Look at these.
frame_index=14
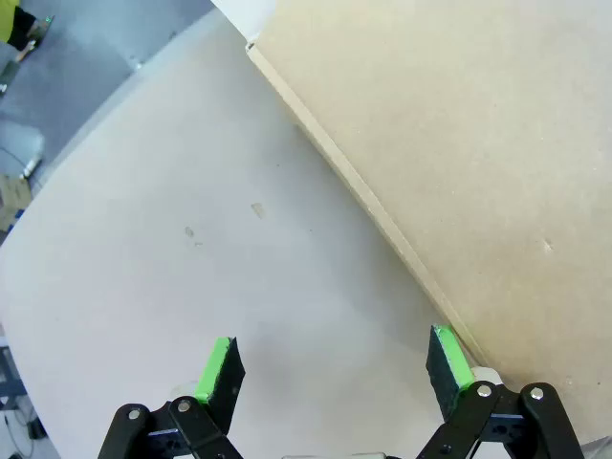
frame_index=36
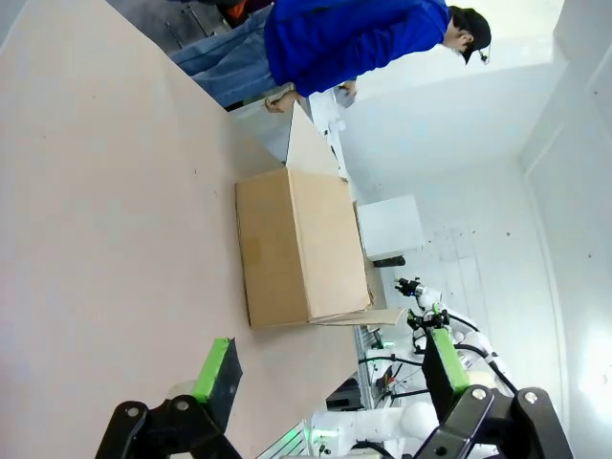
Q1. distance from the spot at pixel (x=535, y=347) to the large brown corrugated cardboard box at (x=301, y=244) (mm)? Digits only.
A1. 3520

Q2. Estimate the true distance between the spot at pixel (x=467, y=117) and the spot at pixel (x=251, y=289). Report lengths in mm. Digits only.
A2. 2413

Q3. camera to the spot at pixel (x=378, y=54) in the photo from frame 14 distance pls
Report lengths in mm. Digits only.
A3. 117

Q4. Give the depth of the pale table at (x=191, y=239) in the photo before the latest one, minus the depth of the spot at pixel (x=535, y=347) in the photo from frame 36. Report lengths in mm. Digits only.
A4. -2610

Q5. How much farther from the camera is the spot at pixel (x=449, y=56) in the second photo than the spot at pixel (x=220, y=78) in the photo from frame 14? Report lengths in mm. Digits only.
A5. 1569

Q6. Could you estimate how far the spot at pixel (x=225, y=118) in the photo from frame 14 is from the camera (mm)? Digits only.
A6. 272

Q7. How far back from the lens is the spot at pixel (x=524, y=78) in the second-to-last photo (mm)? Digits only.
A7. 85

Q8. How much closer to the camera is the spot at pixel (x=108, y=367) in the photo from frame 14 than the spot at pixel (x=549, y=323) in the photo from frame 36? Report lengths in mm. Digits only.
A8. 2590

